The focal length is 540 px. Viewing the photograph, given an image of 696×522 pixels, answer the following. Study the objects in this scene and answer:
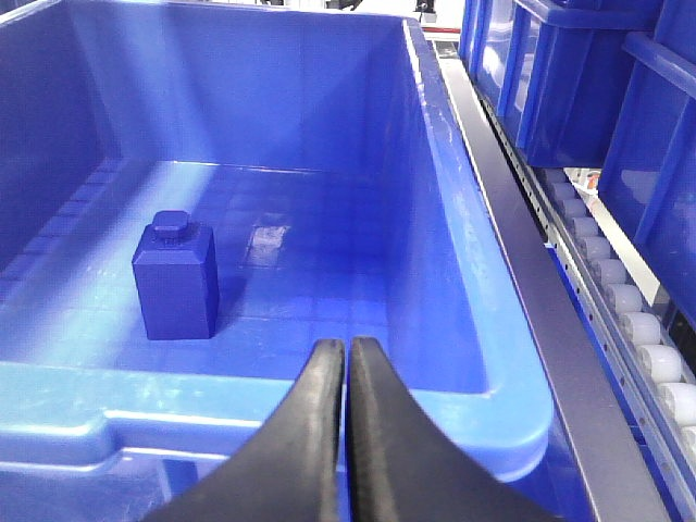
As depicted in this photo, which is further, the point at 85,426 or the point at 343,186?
the point at 343,186

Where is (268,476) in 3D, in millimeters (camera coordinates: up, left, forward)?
(-29, 10, 68)

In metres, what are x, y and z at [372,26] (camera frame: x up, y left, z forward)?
(0.210, -0.024, 0.524)

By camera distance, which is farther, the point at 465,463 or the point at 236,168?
the point at 236,168

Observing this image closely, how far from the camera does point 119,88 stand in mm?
567

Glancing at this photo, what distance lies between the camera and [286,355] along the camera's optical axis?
37.2 cm

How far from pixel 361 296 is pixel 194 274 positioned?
140 millimetres

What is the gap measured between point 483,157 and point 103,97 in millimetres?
422

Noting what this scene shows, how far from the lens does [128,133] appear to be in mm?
595

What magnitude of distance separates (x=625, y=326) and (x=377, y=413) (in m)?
0.428

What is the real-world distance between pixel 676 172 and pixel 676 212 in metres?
0.034

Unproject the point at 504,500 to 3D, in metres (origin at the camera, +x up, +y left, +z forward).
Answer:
(-0.030, -0.018, 0.063)

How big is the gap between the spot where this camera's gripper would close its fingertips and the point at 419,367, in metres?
0.153

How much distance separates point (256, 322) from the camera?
0.400m

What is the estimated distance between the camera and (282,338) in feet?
1.269

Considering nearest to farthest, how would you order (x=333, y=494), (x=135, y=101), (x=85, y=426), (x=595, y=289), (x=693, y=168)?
(x=333, y=494) < (x=85, y=426) < (x=693, y=168) < (x=595, y=289) < (x=135, y=101)

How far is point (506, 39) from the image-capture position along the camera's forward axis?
72.8 centimetres

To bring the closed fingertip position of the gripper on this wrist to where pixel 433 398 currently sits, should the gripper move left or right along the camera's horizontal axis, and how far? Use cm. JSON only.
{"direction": "right", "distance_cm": 2.4}

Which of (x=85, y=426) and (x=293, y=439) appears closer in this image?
(x=293, y=439)

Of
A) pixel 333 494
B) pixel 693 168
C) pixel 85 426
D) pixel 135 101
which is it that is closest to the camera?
pixel 333 494

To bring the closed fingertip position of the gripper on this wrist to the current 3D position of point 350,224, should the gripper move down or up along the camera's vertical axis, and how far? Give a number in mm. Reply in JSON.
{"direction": "up", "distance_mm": 48}

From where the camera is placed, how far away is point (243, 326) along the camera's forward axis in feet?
1.295

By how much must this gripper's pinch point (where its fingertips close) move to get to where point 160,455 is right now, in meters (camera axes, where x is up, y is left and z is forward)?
(-0.026, 0.050, 0.024)

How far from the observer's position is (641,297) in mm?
466

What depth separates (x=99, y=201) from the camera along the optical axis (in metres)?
0.536

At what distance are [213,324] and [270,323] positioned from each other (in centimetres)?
4.1

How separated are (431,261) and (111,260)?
309mm
